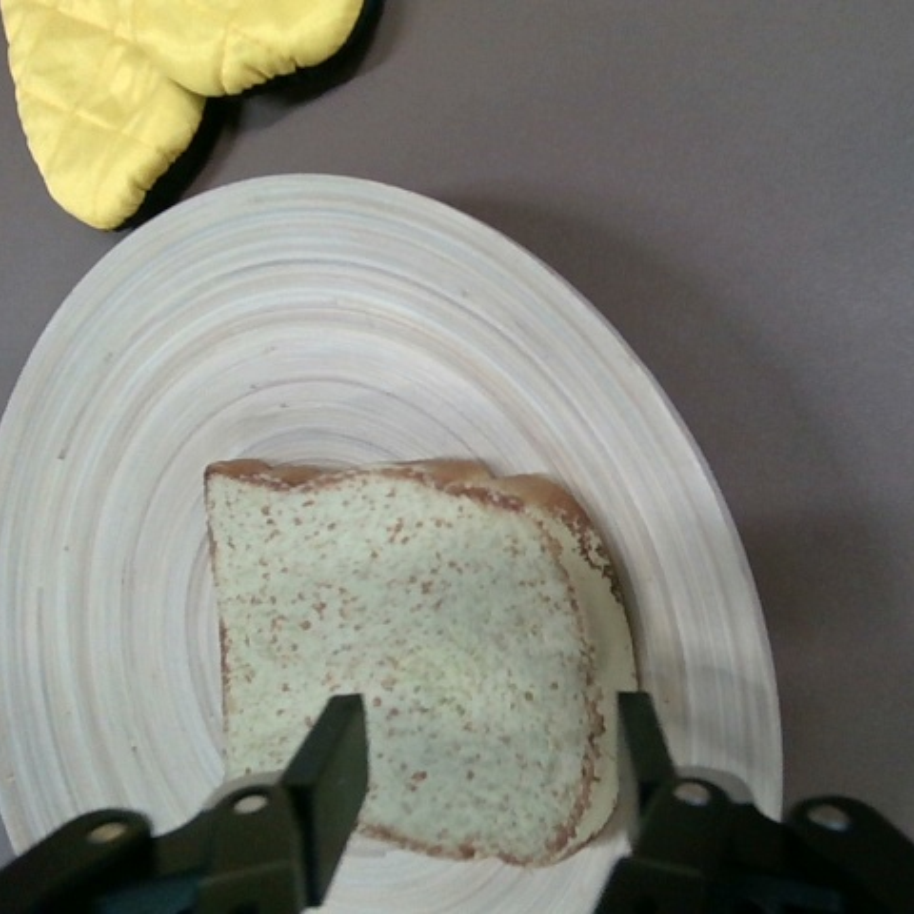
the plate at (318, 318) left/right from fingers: 0.056m left
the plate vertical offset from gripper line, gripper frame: 0.095m up
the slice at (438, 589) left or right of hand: left
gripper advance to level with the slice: 0.040m
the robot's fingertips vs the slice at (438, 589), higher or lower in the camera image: lower
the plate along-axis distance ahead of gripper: 0.074m
